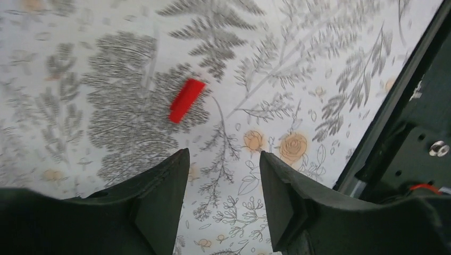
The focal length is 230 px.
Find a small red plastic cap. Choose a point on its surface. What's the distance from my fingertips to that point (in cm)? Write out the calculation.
Where the fingertips would meet: at (223, 158), depth ≈ 14.9 cm
Small red plastic cap: at (186, 100), depth ≈ 19.0 cm
Forward = object depth − fingertip depth = 19.0 − 14.9 = 4.1 cm
Right of the fingertips ≈ -3.1 cm
Down from the fingertips ≈ -4.3 cm
Total distance = √(forward² + right² + down²) = √(4.1² + (-3.1)² + (-4.3)²) = 6.7 cm
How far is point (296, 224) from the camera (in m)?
0.068
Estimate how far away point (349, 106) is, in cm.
20.9
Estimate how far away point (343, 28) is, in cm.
18.7
